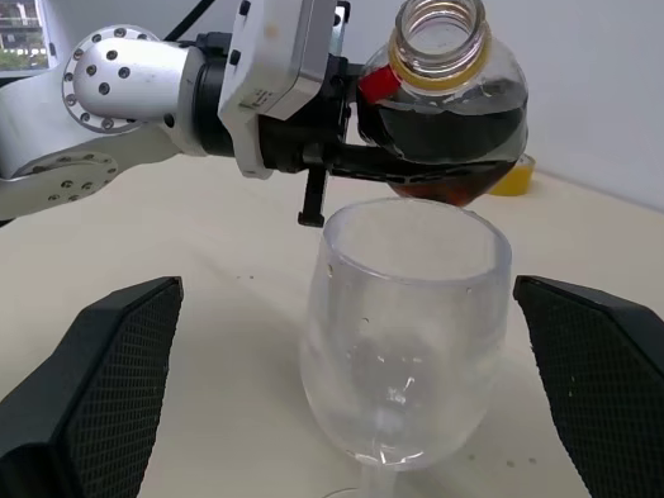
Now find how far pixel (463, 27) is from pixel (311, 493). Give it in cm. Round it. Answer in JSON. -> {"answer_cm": 23}
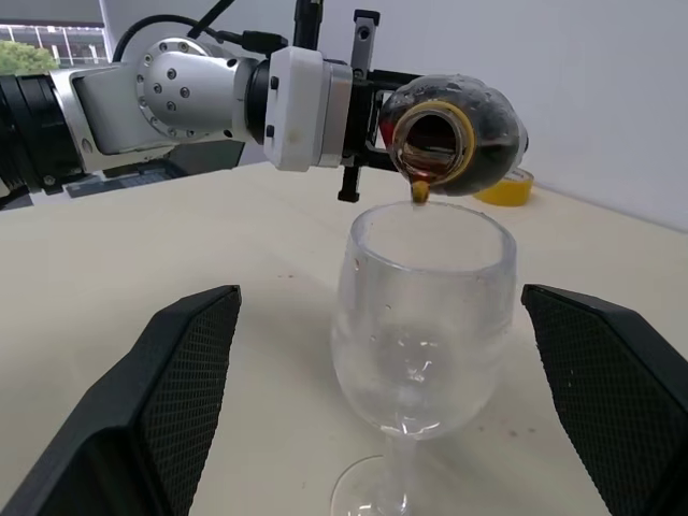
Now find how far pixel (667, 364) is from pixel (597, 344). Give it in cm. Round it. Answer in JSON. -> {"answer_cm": 1}
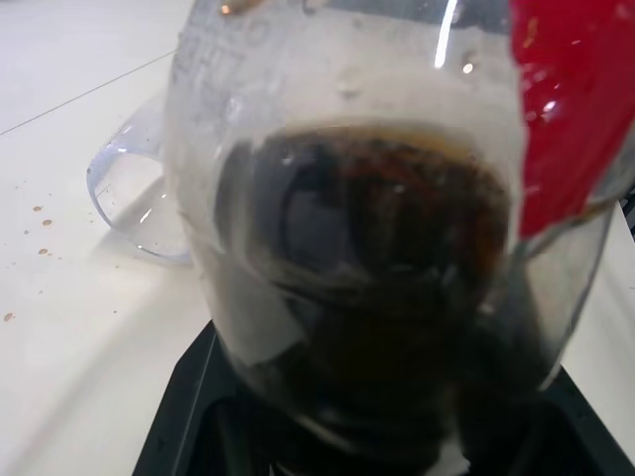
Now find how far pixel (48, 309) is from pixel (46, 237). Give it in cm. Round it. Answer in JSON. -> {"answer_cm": 5}
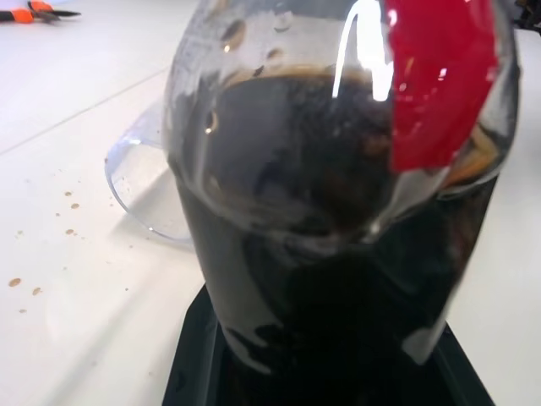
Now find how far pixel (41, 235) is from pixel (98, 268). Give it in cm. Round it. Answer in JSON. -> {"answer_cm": 4}
